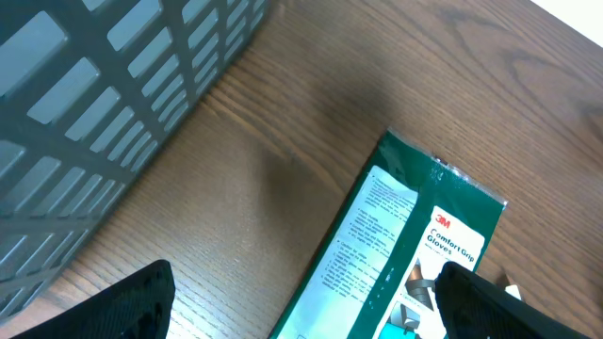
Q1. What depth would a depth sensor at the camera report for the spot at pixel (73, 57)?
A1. 3.9in

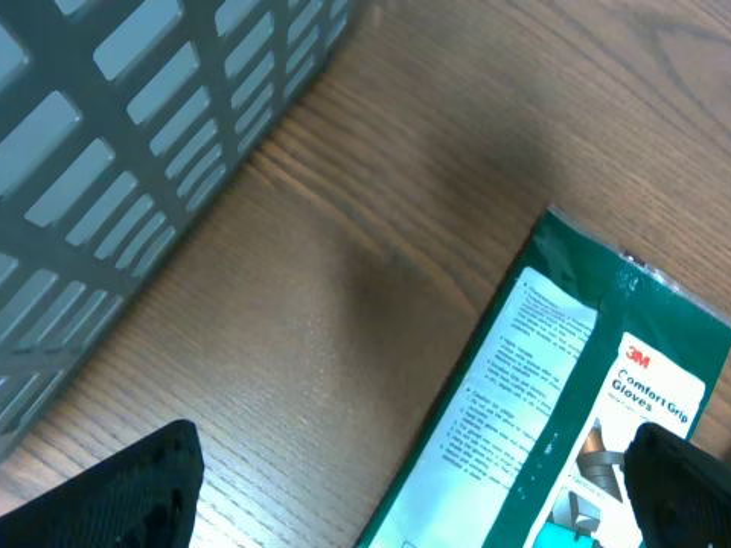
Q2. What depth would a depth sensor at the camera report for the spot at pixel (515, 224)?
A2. 11.7in

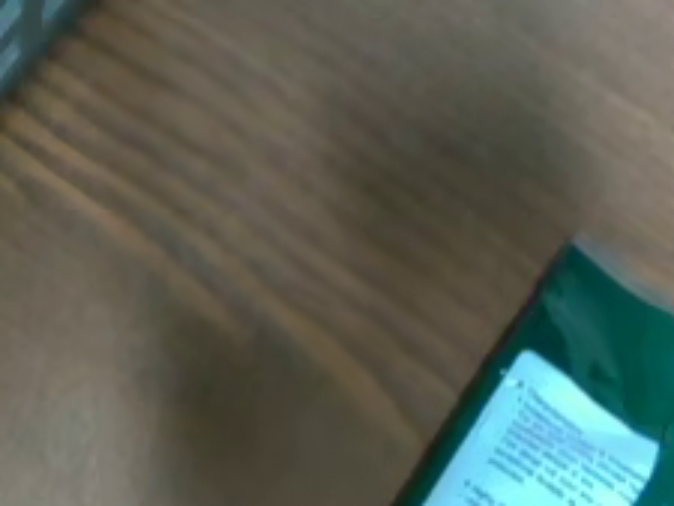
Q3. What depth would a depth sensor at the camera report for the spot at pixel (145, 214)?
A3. 11.3in

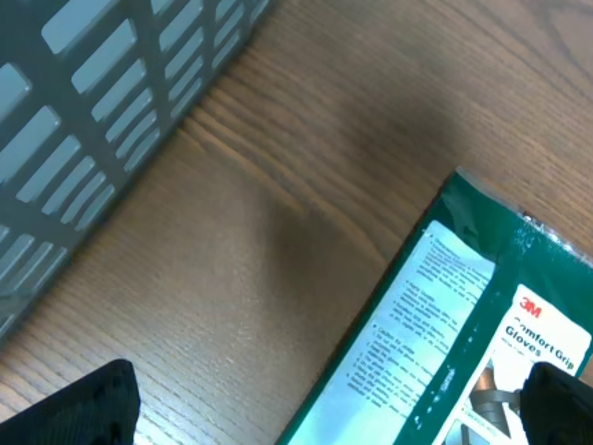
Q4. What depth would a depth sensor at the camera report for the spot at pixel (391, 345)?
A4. 10.1in

